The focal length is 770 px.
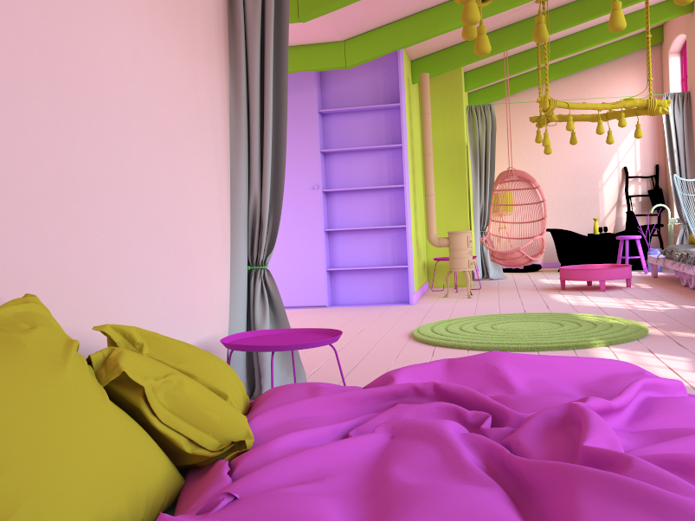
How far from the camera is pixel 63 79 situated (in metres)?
2.73

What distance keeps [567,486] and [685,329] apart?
516 cm

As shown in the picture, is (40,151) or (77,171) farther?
(77,171)

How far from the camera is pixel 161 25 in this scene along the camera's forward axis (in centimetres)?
358

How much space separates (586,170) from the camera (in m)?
13.7

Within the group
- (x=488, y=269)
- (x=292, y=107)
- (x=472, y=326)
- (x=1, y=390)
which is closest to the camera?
(x=1, y=390)

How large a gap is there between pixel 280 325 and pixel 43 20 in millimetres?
2330

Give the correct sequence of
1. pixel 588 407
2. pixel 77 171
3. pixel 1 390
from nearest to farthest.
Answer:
pixel 1 390
pixel 588 407
pixel 77 171

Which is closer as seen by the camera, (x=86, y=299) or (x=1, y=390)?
(x=1, y=390)

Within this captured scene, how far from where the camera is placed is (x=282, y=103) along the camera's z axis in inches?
177

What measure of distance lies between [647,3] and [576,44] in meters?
2.47

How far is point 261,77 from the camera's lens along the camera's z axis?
4600 mm

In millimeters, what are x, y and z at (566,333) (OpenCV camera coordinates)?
(1696, 566, 5980)

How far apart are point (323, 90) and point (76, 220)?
6.78m

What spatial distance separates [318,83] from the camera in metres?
9.10

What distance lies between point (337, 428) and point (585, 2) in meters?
8.76

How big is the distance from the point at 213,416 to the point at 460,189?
911cm

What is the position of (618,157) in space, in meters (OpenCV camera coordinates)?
(4.79, -1.82, 13.62)

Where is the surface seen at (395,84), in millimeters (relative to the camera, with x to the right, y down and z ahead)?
(564, -2091, 9090)

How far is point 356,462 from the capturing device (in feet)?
6.45

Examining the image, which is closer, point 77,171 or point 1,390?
point 1,390

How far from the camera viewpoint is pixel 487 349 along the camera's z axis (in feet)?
18.6

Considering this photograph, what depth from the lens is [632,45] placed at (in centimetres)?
1331
